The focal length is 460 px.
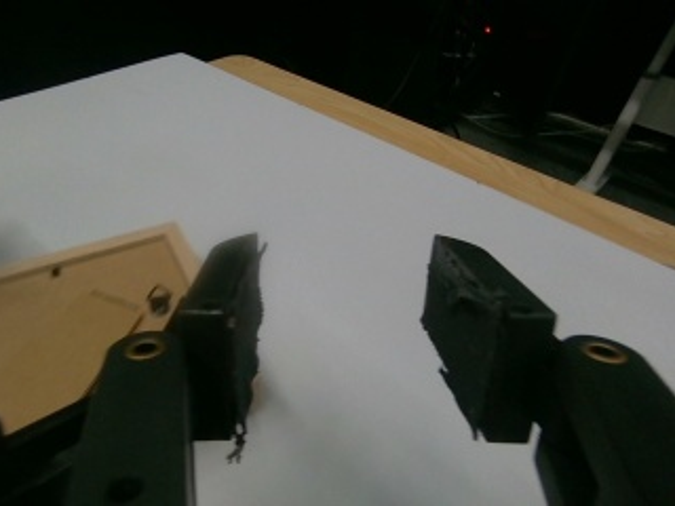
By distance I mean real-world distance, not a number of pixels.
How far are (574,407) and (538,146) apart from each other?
1.969 meters

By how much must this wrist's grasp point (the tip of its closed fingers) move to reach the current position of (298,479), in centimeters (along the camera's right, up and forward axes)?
(-1.6, -9.1, 8.2)

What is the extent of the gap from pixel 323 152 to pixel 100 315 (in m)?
0.252

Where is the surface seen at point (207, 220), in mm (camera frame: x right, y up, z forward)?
(-92, 23, 317)

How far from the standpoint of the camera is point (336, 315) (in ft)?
0.873

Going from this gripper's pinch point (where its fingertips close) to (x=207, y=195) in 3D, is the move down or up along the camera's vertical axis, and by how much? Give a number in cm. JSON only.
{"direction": "up", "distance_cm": 5.0}

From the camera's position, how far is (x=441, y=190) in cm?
37.9

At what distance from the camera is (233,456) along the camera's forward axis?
19.2cm

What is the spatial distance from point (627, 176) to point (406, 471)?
1.887 m

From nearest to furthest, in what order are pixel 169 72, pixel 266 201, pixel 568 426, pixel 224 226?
pixel 568 426 < pixel 224 226 < pixel 266 201 < pixel 169 72

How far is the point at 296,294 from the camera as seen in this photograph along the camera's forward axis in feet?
0.904

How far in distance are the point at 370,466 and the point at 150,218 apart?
21.8 cm

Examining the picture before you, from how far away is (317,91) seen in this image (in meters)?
0.555

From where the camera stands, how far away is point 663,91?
1.401 m

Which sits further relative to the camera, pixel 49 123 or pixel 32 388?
pixel 49 123

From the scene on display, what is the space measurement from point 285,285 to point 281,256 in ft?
0.087

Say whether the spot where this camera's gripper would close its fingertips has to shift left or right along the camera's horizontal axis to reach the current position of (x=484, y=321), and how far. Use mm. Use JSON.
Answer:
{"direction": "right", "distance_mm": 25}

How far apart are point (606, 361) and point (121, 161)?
1.231 feet

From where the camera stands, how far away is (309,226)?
0.326m

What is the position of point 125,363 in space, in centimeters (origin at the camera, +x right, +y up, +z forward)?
(-3.1, -1.6, 6.4)

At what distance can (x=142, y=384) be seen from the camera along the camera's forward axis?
0.196ft

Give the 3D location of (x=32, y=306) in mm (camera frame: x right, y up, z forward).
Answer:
(-150, -27, 213)

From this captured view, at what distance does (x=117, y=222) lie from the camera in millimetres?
305

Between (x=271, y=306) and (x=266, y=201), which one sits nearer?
(x=271, y=306)

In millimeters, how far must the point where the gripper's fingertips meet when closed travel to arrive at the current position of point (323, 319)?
154

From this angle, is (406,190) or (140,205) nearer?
(140,205)

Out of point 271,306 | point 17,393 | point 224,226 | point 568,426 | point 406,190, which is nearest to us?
point 568,426
